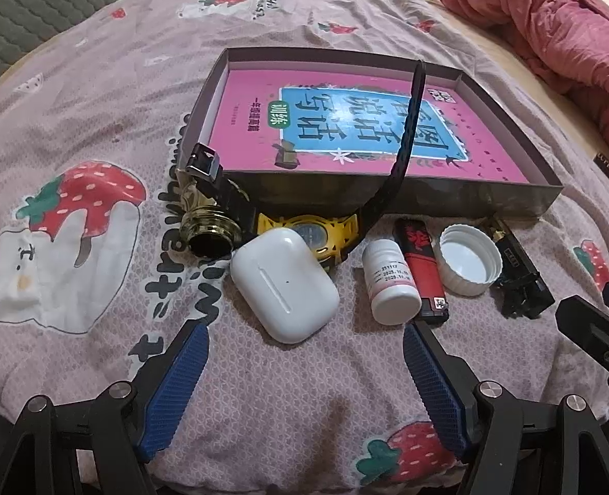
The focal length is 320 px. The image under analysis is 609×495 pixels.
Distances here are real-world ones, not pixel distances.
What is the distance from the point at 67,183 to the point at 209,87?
5.79 inches

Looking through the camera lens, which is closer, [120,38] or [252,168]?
[252,168]

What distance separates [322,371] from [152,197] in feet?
0.53

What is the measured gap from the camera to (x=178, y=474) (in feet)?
0.41

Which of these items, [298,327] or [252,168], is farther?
[252,168]

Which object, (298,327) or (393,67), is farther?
(393,67)

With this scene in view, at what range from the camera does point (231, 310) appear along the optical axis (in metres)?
0.17

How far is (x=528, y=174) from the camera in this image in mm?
245

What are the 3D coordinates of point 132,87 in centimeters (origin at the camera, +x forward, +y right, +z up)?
(28.5, -19.3, 17.8)

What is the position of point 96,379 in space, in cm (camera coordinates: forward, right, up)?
(13.9, -11.6, -7.5)

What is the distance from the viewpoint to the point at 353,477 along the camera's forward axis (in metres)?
0.14

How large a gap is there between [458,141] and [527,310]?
0.578 feet

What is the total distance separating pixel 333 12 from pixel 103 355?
65.5cm

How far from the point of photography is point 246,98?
284 mm

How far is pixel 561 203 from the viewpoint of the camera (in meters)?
0.24

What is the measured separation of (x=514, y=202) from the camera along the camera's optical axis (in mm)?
212

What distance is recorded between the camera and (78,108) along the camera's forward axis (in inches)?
9.89
